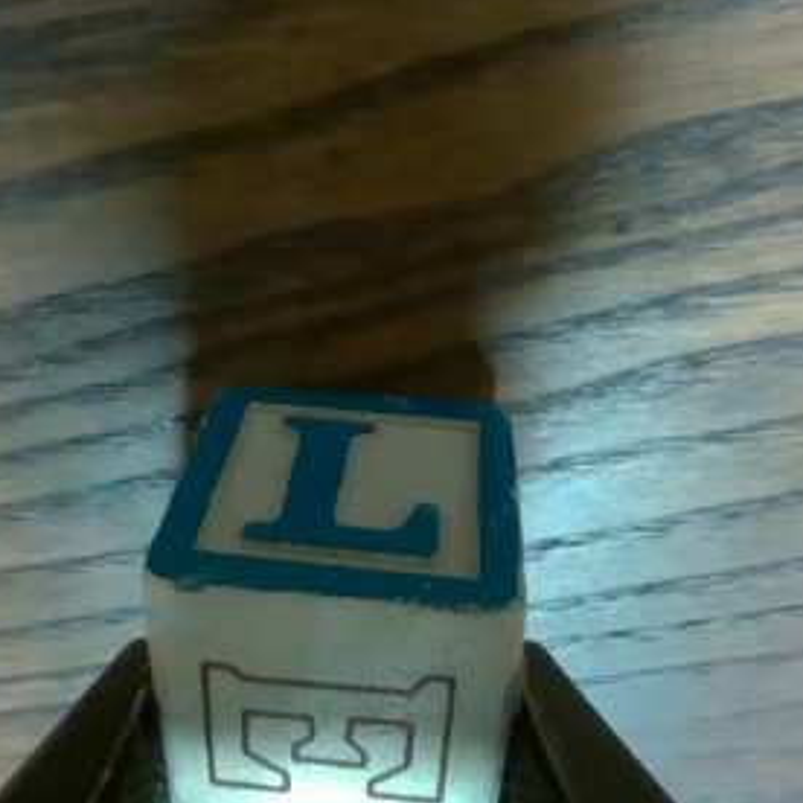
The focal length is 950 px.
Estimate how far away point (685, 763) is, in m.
0.123
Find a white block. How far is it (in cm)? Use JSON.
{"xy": [333, 583], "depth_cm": 7.5}
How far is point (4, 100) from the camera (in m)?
0.085
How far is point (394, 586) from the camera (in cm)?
7.4
